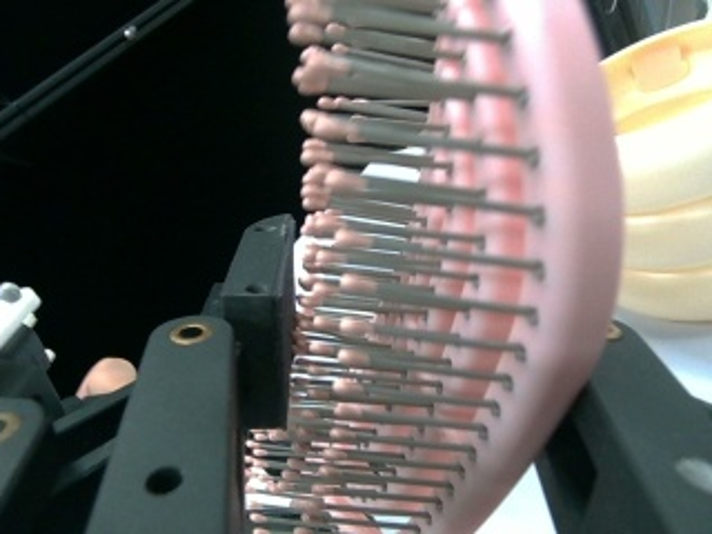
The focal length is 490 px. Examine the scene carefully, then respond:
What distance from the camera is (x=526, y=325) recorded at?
0.06 m

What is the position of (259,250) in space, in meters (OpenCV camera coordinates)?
(-0.019, -0.003, 0.093)

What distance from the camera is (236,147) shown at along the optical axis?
116.2 centimetres

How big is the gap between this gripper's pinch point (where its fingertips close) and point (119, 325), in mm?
1107

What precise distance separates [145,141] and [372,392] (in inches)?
43.85

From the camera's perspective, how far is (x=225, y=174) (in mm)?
1154

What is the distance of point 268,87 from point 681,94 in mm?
1086

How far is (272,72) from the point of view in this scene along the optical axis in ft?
3.90

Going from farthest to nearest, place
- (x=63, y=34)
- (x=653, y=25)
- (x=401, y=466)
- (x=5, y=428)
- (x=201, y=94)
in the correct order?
(x=653, y=25), (x=201, y=94), (x=63, y=34), (x=401, y=466), (x=5, y=428)

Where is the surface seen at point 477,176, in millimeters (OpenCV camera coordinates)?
(15, -11, 61)

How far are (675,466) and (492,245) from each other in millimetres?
30

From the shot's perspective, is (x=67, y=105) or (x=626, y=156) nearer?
(x=626, y=156)

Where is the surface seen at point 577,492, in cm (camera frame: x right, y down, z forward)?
(3.0, 3.1, 6.7)

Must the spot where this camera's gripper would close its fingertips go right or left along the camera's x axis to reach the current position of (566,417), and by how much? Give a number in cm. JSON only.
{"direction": "right", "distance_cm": 2.6}

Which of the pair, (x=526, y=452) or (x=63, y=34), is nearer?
(x=526, y=452)

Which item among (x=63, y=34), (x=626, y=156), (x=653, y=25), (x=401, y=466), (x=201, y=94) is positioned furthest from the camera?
(x=653, y=25)

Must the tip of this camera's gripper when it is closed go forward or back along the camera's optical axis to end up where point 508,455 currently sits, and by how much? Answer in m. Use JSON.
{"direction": "back", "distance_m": 0.041}

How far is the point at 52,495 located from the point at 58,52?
1128 millimetres

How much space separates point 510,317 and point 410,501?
0.04 m

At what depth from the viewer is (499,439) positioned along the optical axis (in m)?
0.07

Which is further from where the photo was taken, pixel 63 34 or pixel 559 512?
pixel 63 34

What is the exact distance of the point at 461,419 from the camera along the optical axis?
0.07 metres

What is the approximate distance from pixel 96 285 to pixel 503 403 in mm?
1133

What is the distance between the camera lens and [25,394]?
144 mm

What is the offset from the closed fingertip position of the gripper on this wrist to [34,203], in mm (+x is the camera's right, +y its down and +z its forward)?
(-653, -135, 828)

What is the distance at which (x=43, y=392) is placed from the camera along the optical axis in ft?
0.50

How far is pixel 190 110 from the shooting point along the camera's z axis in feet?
3.58
